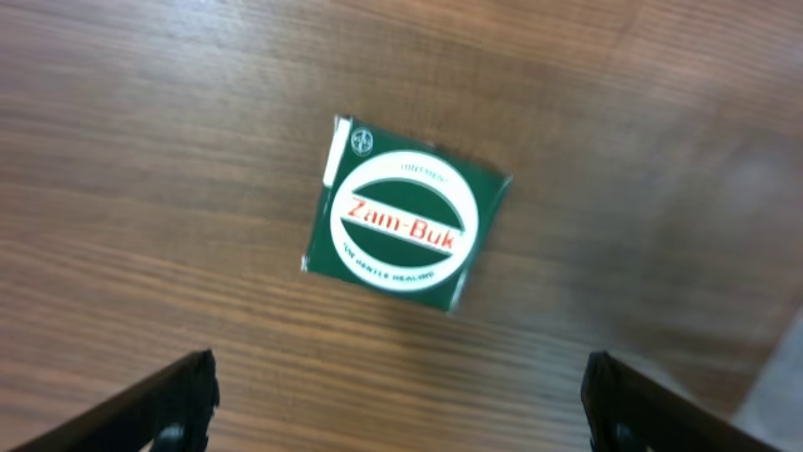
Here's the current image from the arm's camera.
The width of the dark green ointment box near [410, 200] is 64 mm.
